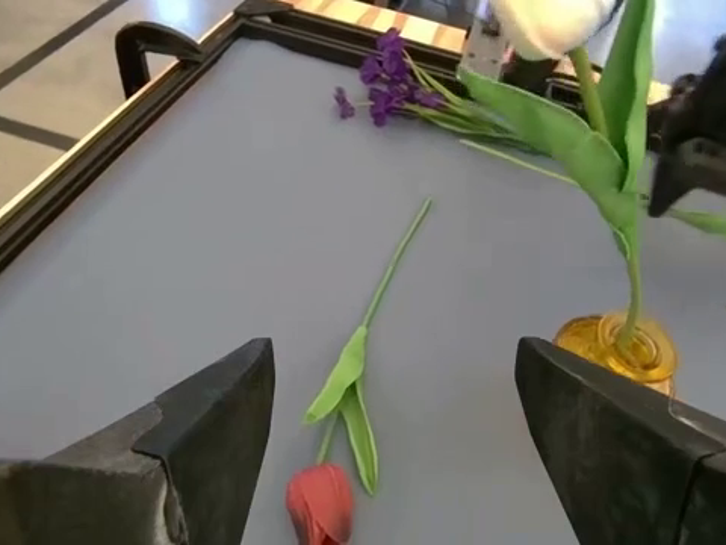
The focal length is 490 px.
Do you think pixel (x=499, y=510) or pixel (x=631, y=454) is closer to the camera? Pixel (x=631, y=454)
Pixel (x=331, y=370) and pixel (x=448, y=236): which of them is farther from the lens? Pixel (x=448, y=236)
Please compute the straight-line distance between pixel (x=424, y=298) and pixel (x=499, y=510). 166 mm
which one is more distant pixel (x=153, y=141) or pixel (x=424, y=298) Pixel (x=153, y=141)
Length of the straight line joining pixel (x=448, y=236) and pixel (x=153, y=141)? 304 mm
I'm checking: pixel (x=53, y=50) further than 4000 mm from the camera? No
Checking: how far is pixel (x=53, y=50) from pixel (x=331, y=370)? 2351 mm
